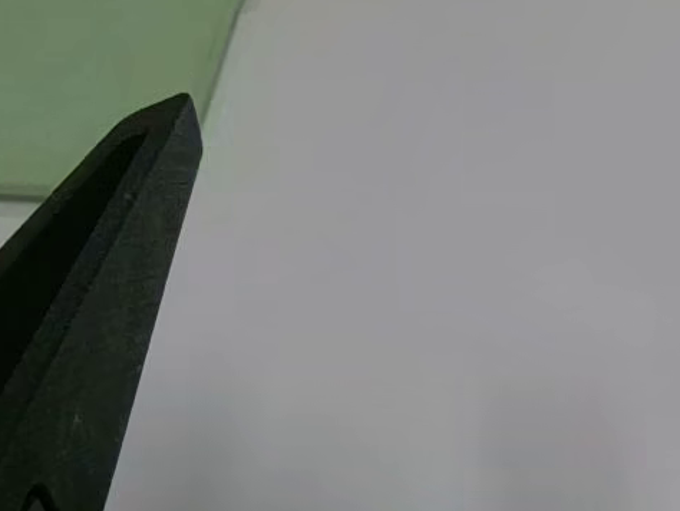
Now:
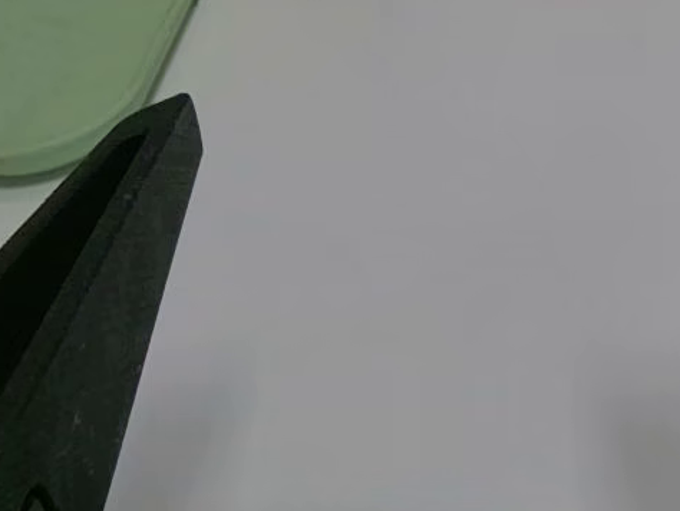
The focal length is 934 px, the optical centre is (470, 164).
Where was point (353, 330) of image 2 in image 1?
[380, 344]
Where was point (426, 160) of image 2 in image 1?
[438, 189]
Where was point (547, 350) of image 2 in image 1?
[534, 366]
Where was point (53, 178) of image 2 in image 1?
hidden
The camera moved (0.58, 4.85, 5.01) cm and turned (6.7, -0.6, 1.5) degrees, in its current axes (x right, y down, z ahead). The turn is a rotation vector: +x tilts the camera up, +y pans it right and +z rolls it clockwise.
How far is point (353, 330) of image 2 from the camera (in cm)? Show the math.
In image 1: (380, 344)
Lens distortion: small
With the camera's turn undone = (380, 344) rotated by (-6.7, 0.6, -1.5) degrees = (394, 462)
Disparity in y = 462 − 330 = 132 px
Pixels from centre = 462 − 164 = 298 px
Depth = (focal length × move down − pixels from centre × move ahead) / disparity = (934 × 4.85 − 298 × 5.01) / 132 = (4529.9 − 1492.98) / 132 = 3036.92 / 132 = 23.0 cm
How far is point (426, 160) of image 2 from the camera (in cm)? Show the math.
In image 1: (438, 189)
Lens distortion: small
With the camera's turn undone = (438, 189) rotated by (-6.7, 0.6, -1.5) degrees = (450, 300)
Disparity in y = 300 − 160 = 140 px
Pixels from centre = 300 − 164 = 136 px
Depth = (focal length × move down − pixels from centre × move ahead) / disparity = (934 × 4.85 − 136 × 5.01) / 140 = (4529.9 − 681.36) / 140 = 3848.54 / 140 = 27.5 cm
